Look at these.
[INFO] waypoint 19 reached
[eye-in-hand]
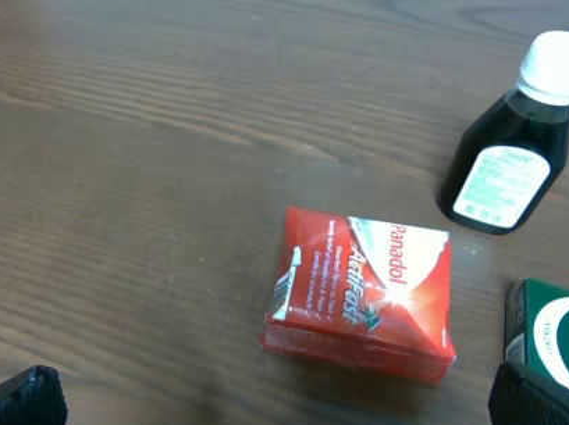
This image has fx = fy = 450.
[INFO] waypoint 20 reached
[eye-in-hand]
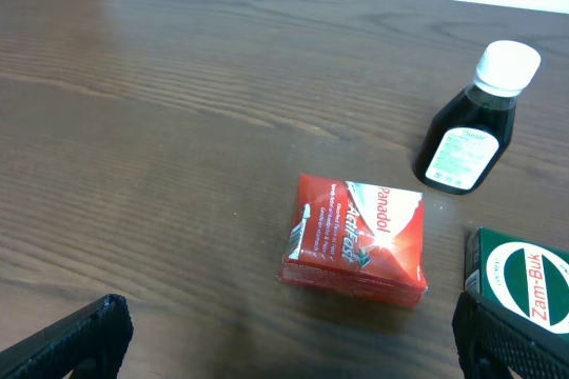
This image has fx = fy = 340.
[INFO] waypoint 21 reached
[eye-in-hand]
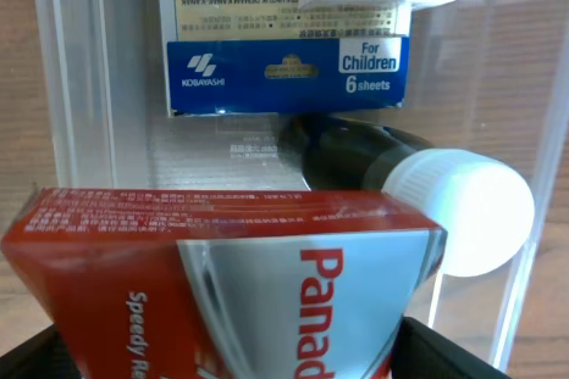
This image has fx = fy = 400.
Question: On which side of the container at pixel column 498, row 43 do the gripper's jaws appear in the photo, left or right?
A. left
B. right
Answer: A

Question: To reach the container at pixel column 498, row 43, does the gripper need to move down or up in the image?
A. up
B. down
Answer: A

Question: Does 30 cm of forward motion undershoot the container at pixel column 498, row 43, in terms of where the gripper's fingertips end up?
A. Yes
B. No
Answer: B

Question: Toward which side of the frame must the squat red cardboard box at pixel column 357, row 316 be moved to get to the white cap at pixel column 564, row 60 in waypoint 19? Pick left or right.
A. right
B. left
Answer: A

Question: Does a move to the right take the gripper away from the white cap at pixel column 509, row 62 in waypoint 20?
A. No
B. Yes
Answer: A

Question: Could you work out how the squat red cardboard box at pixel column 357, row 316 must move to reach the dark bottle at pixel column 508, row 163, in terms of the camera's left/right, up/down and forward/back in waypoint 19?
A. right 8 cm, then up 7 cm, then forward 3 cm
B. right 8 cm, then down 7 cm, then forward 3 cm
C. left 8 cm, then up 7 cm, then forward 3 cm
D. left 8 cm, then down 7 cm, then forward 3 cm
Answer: A

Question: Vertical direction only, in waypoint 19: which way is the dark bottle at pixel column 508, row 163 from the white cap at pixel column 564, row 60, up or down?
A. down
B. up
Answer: A

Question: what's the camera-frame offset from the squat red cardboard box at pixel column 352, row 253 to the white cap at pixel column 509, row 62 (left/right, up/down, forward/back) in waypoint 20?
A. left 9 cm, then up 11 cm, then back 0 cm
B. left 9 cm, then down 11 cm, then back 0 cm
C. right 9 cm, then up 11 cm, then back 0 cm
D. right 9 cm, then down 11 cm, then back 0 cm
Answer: C

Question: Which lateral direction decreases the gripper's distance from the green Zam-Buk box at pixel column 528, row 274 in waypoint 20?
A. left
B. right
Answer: B

